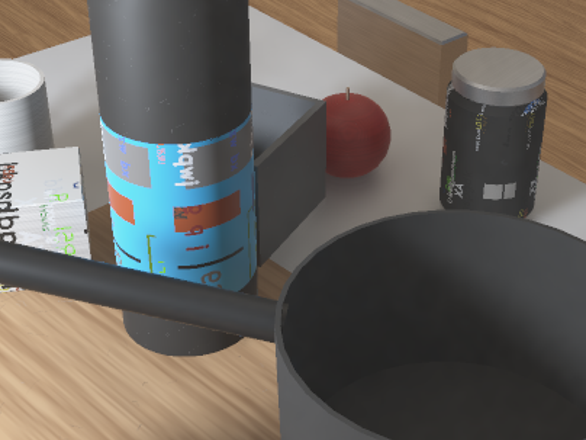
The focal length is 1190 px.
The bottle seen at (174,92) sits 65.3 centimeters from the camera.
The pot seen at (432,376) lies at roughly 73.3 centimeters from the camera.
The range from the camera to the spot at pixel (131,280) is 61.4 centimeters.
Given the spot at pixel (518,125) and the spot at pixel (563,93), the farther one from the lens is the spot at pixel (563,93).
The depth at the spot at pixel (225,426) is 70.7 centimeters.
The Euclidean distance from the pot seen at (432,376) to the bottle seen at (174,92) measures 23.8 centimeters.
